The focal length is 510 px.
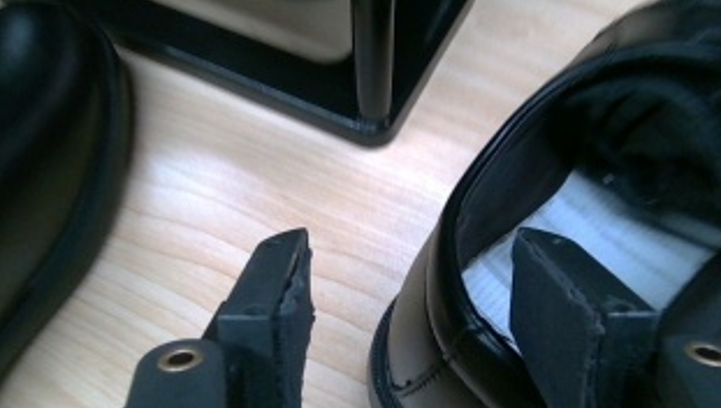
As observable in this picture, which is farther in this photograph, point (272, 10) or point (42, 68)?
point (272, 10)

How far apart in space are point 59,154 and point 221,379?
0.605 ft

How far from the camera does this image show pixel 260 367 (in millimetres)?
71

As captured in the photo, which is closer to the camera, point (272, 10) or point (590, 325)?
point (590, 325)

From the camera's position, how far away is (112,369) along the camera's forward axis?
0.640 ft

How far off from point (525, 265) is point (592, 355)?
0.03 m

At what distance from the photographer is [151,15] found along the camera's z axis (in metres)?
0.27

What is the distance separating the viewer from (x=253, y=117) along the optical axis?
0.818ft

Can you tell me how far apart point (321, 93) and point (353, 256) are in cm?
8.1

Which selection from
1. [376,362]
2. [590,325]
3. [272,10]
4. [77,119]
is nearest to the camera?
[590,325]

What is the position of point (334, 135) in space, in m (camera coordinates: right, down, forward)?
(-0.012, -0.032, 0.242)

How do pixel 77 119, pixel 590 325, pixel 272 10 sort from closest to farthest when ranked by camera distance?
pixel 590 325
pixel 77 119
pixel 272 10

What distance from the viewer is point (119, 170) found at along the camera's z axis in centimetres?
23.0

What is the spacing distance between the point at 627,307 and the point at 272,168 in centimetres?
18.8

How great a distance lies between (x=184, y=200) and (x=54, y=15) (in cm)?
10.4

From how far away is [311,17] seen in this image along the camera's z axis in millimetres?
270

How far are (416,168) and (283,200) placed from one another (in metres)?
0.06

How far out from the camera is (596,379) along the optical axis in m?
0.07

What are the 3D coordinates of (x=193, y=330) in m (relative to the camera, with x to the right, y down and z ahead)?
(-0.067, 0.051, 0.201)

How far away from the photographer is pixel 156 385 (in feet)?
0.20

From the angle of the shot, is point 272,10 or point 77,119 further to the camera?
point 272,10

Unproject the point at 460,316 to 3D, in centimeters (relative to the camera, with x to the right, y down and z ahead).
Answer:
(1.7, 2.0, 8.6)

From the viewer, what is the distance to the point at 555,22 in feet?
0.89
